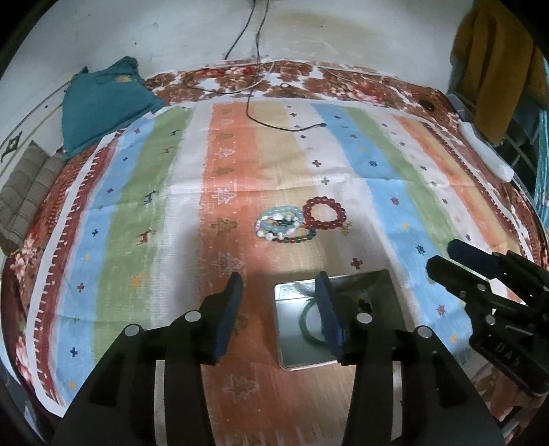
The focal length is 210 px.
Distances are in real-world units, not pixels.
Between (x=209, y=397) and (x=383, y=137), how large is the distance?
0.71 m

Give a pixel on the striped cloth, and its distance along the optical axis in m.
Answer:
[395, 178], 0.414 m

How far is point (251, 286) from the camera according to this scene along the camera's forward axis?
0.869 feet

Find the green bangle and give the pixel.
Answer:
(308, 326)

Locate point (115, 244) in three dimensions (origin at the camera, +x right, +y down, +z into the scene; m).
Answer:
(-0.277, 0.030, 0.280)

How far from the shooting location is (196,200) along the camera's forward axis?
34.1 centimetres

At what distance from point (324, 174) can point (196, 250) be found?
273 mm

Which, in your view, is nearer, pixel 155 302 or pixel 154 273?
pixel 155 302

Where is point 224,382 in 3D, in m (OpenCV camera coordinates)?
(-0.060, 0.176, 0.186)

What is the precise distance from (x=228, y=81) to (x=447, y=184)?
0.83 meters

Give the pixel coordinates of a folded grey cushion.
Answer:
(23, 192)

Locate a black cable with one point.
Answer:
[275, 127]

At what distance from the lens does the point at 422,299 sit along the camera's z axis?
0.852 feet

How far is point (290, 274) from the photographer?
28.3 centimetres

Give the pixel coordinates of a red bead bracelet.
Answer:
(324,216)

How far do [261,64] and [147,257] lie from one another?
35.23 inches

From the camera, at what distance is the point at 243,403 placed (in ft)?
0.57

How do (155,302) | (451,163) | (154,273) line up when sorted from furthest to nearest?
(451,163)
(154,273)
(155,302)

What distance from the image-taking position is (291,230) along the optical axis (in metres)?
0.33

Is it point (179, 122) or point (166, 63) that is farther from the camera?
point (166, 63)

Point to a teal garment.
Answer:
[103, 102]

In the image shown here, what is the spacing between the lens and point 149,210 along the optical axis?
32.2 centimetres

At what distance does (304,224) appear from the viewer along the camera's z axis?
0.33 meters
